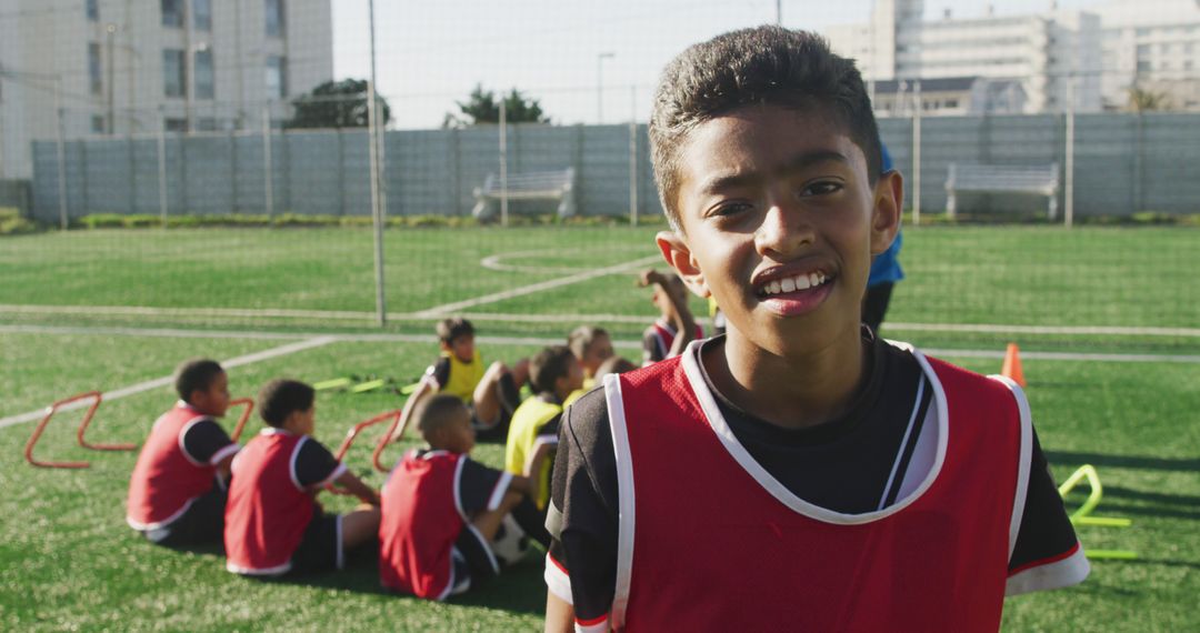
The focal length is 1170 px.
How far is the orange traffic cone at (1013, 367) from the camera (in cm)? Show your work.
Edges: (1011, 342), (1020, 385)
True span ≈ 28.3 cm
Apparent span = √((1020 - 1011)² + (385 - 342)²) = 44 px
Distance = focal length · true span / apparent span = 1170 · 28.3 / 44 = 752.5 cm
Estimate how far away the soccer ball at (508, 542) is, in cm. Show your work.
Edges: (500, 525), (525, 557)
True span ≈ 16.0 cm
Apparent span = √((525 - 500)² + (557 - 525)²) = 41 px
Distance = focal length · true span / apparent span = 1170 · 16.0 / 41 = 456.6 cm
